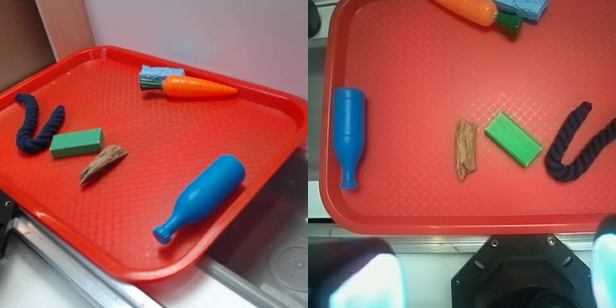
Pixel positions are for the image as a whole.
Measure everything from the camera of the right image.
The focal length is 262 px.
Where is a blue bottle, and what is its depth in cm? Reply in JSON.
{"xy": [349, 133], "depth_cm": 26.8}
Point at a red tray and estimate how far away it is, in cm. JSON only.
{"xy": [418, 80], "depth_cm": 29.7}
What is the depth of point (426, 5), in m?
0.305
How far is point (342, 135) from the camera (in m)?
0.266
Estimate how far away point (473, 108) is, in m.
0.296
